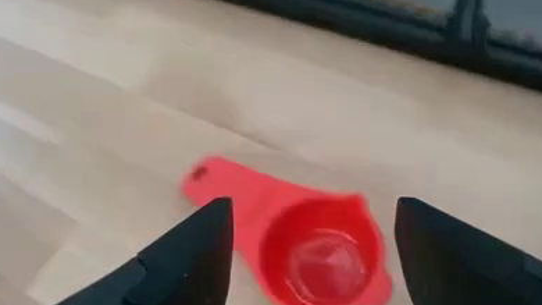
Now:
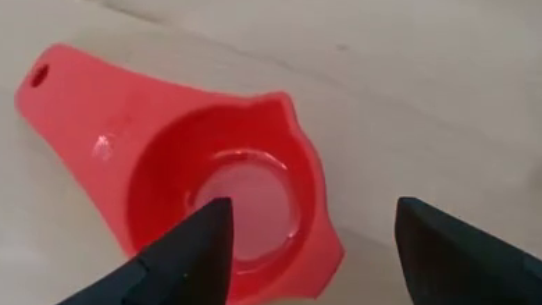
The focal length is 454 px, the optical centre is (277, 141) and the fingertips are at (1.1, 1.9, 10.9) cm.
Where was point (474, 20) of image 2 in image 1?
[491, 162]
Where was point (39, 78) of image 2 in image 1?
[199, 175]
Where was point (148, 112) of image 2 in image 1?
[271, 199]
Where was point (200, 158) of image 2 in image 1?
[305, 234]
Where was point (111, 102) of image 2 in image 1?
[248, 192]
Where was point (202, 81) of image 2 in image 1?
[308, 182]
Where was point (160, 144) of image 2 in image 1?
[279, 222]
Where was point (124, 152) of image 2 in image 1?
[256, 225]
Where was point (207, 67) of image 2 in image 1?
[311, 177]
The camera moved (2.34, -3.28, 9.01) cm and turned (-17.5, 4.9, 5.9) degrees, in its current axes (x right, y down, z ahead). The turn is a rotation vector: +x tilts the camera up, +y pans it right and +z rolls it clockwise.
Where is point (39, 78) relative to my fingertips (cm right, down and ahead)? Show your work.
In image 1: (199, 175)
Lens distortion: small
Corrected for the turn = (199, 175) rotated by (17.5, -4.9, -5.9) degrees = (153, 44)
Parallax in x = 153 - 39 = 114 px
Pixels from centre = 153 - 277 = -124 px
Depth = (focal length · move right - pixels from centre · move ahead) / parallax = (454 · 2.34 - (-124) · 9.01) / 114 = (1062.36 - (-1117.24)) / 114 = 2179.6 / 114 = 19.1 cm
Right of the camera = (x - centre x) · depth / focal length = (39 - 277) · 19.1 / 454 = -10.0 cm
Down from the camera = (y - centre y) · depth / focal length = (78 - 141) · 19.1 / 454 = -2.7 cm
From the fingertips = (right, down, depth) - fingertips = (-10.0, -2.7, 19.1) - (1.1, 1.9, 10.9) = (-11.1, -4.6, 8.2) cm
Is that point where the fingertips would close? no
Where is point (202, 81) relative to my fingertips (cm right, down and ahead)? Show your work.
In image 1: (308, 182)
Lens distortion: small
Corrected for the turn = (308, 182) rotated by (17.5, -4.9, -5.9) degrees = (266, 40)
Parallax in x = 266 - 202 = 64 px
Pixels from centre = 266 - 277 = -11 px
Depth = (focal length · move right - pixels from centre · move ahead) / parallax = (454 · 2.34 - (-11) · 9.01) / 64 = (1062.36 - (-99.11)) / 64 = 1161.47 / 64 = 18.1 cm
Right of the camera = (x - centre x) · depth / focal length = (202 - 277) · 18.1 / 454 = -3.0 cm
Down from the camera = (y - centre y) · depth / focal length = (81 - 141) · 18.1 / 454 = -2.4 cm
From the fingertips = (right, down, depth) - fingertips = (-3.0, -2.4, 18.1) - (1.1, 1.9, 10.9) = (-4.1, -4.3, 7.2) cm
Is that point where the fingertips would close? no
